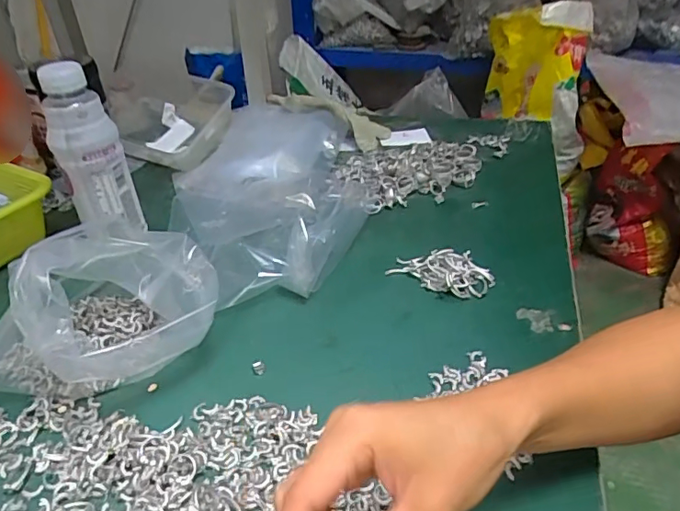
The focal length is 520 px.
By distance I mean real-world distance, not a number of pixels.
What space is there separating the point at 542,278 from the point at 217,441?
1.113 feet

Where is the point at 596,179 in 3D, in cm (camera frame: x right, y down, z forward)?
(81.6, -23.9, 169.4)

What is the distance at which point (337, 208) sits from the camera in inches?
24.24

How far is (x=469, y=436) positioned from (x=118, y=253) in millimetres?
334

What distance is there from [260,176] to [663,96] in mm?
1205

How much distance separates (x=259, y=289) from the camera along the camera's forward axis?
1.640ft

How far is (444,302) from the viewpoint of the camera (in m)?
0.50

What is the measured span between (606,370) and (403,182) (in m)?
0.41

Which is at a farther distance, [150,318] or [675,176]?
[675,176]

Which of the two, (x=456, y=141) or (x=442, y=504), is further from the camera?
(x=456, y=141)

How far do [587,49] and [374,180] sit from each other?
1.18m

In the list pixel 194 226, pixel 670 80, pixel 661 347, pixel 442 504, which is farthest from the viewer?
pixel 670 80

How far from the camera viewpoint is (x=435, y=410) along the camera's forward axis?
238 millimetres

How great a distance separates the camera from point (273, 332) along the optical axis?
46.7 cm

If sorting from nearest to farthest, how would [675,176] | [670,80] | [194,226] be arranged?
[194,226] → [670,80] → [675,176]

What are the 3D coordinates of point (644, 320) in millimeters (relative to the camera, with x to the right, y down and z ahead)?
(202, 43, 350)

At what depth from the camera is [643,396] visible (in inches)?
12.33

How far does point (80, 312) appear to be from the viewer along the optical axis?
0.49 meters

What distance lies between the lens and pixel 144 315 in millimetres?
481

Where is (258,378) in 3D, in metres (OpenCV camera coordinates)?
(-0.068, 0.103, 0.432)

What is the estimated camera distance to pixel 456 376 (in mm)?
419

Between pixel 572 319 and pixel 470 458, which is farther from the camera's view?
pixel 572 319

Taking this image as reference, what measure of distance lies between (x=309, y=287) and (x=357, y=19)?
1.55 metres
